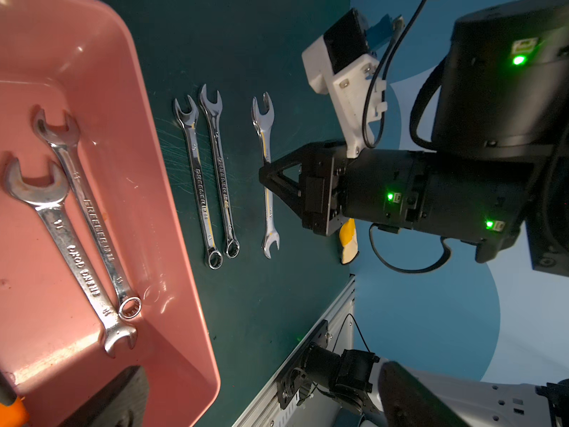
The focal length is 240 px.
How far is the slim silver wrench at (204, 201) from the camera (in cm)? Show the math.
Real span ~ 15.7 cm
Edges: (186, 113), (219, 267)
Span in pixels = sqrt((219 - 186)**2 + (267 - 113)**2) = 157 px
Depth = focal length * real span / span in pixels = 240 * 15.7 / 157 = 24.0 cm
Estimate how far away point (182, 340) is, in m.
0.193
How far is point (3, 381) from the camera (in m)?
0.142
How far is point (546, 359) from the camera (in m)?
0.501
